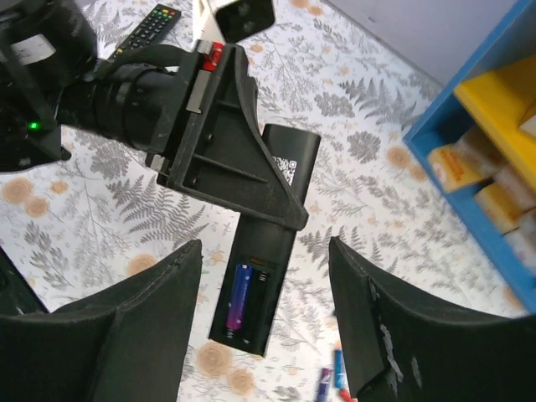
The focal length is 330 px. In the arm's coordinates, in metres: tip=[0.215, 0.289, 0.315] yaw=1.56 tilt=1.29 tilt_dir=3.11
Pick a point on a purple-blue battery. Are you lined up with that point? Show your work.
Purple-blue battery: at (243, 275)
Spot straight below the gripper: (257, 277)
Offset right in the picture ~ -0.010 m
Offset up in the picture ~ 0.000 m
Picture right, in the arm's axes = (cos(yaw), sin(yaw)) = (cos(1.56), sin(1.56)) = (0.011, 1.000)
Picture up, in the arm's axes = (-sin(yaw), cos(yaw)) = (-1.000, 0.011)
Move = offset right * picture right + offset up * picture up = -0.010 * (0.011, 1.000) + 0.000 * (-1.000, 0.011) = (0.000, -0.010) m
New position = tip + move = (0.215, 0.289) + (0.000, -0.010) = (0.215, 0.279) m
Length of the move = sqrt(0.000**2 + (-0.010)**2) = 0.010 m
Lined up (within 0.02 m)? 0.010 < 0.02, so yes
